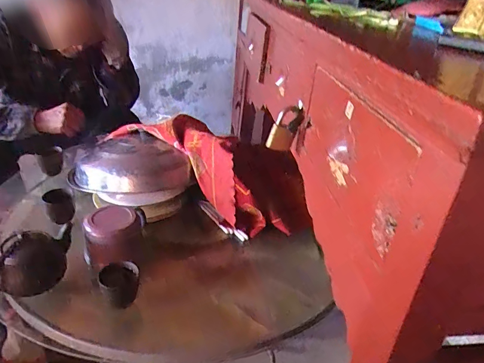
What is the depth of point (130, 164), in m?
0.85
